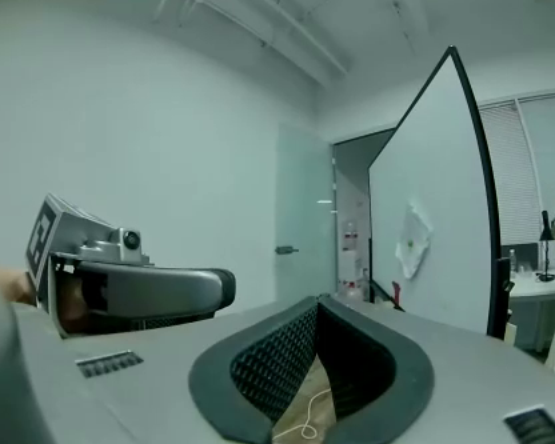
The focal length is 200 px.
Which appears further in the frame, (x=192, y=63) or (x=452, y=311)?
(x=192, y=63)

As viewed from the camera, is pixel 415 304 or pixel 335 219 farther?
pixel 335 219

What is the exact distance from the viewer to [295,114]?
221.7cm

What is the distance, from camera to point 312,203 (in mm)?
2244

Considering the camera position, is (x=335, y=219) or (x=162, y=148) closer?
(x=162, y=148)

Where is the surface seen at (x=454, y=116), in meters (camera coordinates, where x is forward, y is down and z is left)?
(0.357, -0.271, -0.457)

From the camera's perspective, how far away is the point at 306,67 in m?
2.087

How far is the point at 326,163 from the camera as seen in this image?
2.387m

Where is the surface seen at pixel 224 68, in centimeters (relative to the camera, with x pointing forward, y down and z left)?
(168.6, -147.8, 59.1)

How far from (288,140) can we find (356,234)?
4.845 ft

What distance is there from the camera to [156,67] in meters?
1.319

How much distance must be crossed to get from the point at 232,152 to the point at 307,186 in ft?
2.935

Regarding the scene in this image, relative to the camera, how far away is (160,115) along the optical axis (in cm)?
139.2

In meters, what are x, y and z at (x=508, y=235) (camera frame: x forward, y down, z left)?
(1.036, 0.201, -1.904)

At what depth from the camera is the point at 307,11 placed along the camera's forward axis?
1.511 meters

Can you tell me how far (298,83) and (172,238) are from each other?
2.308 metres

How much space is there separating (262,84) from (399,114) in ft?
5.158

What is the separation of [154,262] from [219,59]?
188.9 centimetres

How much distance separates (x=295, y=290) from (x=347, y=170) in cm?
158.3

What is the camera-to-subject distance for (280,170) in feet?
6.723

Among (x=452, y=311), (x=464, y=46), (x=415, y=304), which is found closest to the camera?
(x=452, y=311)

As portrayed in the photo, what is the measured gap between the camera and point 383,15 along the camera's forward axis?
52.84 inches

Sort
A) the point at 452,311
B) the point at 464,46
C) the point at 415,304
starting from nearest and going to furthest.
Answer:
the point at 452,311 → the point at 415,304 → the point at 464,46
